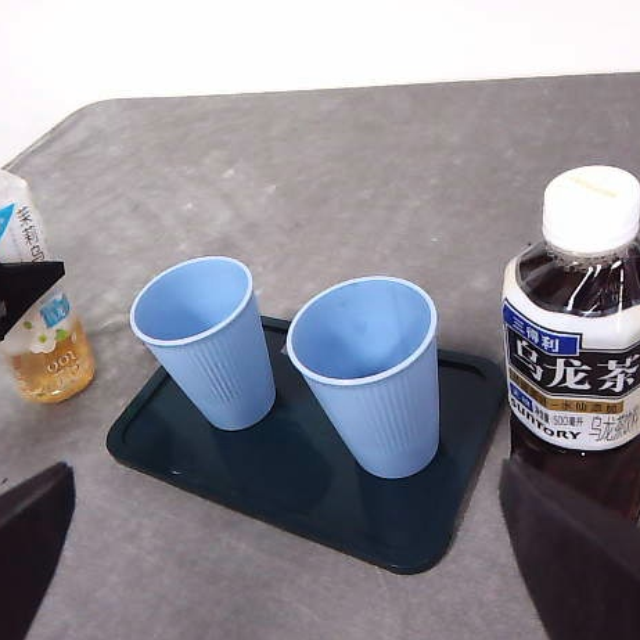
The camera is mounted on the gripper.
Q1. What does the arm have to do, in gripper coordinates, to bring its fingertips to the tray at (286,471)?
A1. 0.1 centimeters left; 15.9 centimeters down; 23.9 centimeters forward

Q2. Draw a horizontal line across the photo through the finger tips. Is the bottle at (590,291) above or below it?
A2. Above

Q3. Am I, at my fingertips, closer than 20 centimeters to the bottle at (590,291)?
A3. Yes

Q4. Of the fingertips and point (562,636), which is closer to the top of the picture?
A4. The fingertips

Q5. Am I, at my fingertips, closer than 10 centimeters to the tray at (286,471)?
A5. No

